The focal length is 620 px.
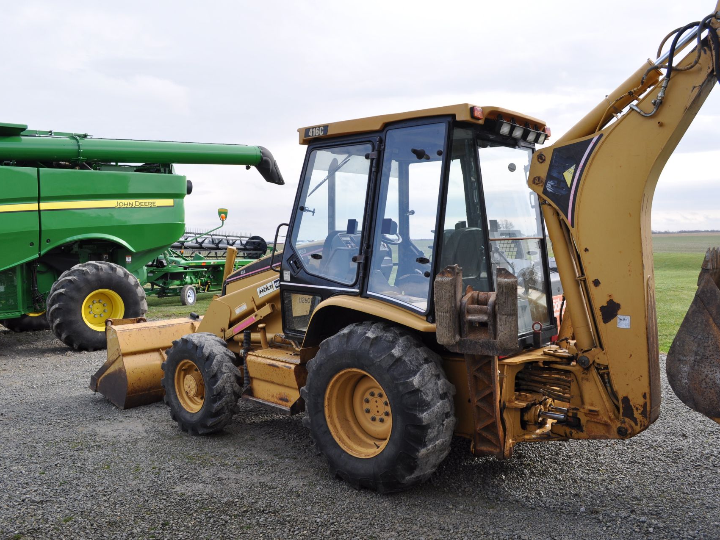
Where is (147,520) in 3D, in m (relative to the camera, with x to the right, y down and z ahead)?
(-1.29, 1.52, 3.77)

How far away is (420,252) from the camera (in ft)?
13.5

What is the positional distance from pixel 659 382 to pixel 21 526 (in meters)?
3.86

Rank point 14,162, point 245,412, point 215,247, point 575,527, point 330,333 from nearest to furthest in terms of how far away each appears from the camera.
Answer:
point 575,527 < point 330,333 < point 245,412 < point 14,162 < point 215,247

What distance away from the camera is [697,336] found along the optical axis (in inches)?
131

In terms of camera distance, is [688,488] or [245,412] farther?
[245,412]

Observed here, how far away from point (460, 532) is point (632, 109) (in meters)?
2.56

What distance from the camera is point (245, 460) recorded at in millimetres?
4714

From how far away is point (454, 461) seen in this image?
4537mm

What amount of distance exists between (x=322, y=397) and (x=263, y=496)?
2.41 ft

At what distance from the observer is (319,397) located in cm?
424

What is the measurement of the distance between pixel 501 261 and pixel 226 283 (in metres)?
2.96

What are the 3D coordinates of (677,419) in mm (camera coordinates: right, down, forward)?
(2848, 1343, 5557)

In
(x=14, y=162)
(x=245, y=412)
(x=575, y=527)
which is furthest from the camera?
(x=14, y=162)

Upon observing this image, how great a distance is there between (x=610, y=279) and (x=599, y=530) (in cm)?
143

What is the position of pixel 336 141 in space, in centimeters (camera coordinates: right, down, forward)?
(-18, -99, 477)

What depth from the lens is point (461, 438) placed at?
195 inches

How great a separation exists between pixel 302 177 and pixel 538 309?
6.96 feet

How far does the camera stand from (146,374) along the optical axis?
6.16 metres

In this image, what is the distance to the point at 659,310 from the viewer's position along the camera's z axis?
13.1 m

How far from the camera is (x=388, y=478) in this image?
3884mm

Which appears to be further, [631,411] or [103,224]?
[103,224]
